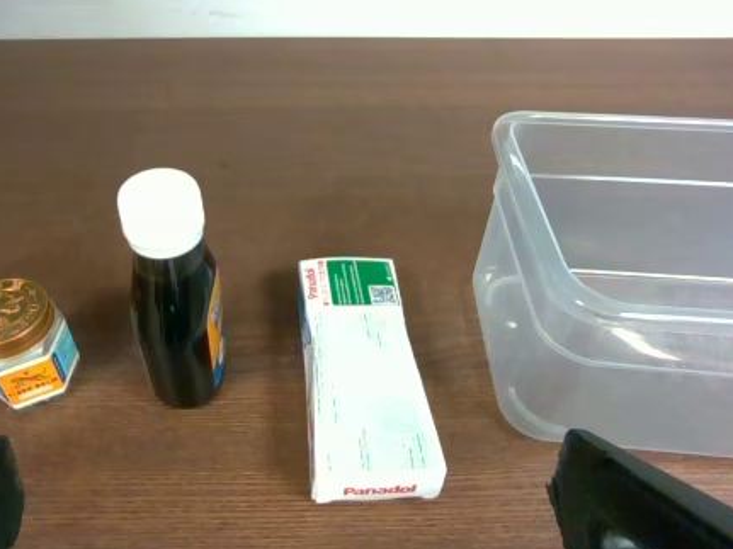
Out of the container located at (x=655, y=276) and the white cap located at (x=160, y=204), which is farther from where the gripper's fingertips are? -> The container.
which is farther from the gripper fingertips, the small gold-lidded jar or the white Panadol box located at (x=376, y=447)? -> The small gold-lidded jar.
